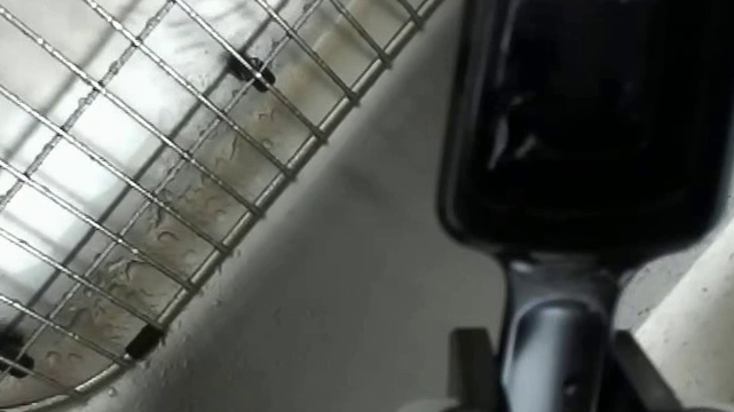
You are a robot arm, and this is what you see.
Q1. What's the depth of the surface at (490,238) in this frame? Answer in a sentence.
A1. It's roughly 13.9 cm from the lens.

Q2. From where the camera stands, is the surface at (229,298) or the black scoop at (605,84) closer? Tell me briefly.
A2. the black scoop at (605,84)

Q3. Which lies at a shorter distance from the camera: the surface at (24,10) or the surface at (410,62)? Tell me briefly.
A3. Going with the surface at (24,10).

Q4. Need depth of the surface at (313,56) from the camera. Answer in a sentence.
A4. That's 45.3 cm.

